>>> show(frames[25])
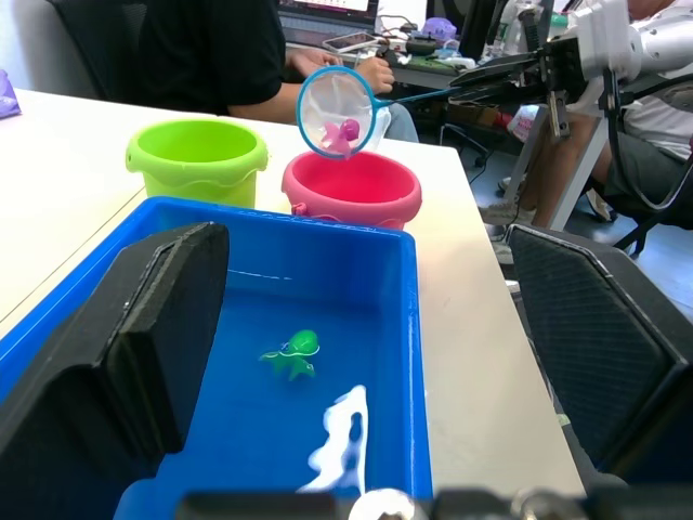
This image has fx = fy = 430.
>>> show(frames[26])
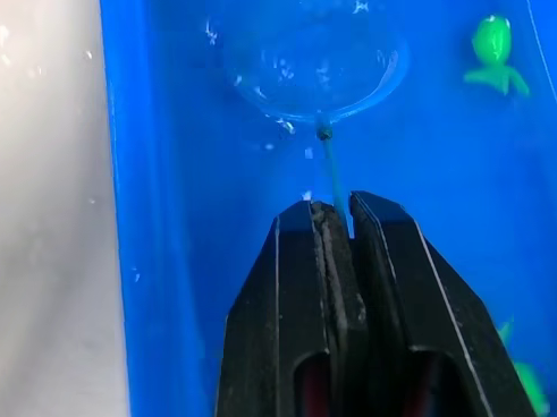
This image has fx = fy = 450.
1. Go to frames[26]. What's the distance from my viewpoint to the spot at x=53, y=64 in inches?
7.0
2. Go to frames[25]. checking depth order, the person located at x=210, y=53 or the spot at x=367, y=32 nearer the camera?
person located at x=210, y=53
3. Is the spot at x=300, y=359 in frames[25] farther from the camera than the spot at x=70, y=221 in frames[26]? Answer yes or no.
yes
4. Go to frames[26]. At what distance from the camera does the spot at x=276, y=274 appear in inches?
2.6
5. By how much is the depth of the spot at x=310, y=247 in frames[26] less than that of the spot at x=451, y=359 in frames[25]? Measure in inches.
9.5
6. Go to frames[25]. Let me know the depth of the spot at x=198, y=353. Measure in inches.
3.0
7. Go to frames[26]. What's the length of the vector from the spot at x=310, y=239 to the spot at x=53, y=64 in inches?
6.2
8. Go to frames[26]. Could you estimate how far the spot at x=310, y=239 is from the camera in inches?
2.8
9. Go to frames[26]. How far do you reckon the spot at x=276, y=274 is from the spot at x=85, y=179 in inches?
5.0
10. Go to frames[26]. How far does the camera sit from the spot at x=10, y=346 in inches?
6.0
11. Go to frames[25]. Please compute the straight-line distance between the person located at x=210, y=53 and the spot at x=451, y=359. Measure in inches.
32.8
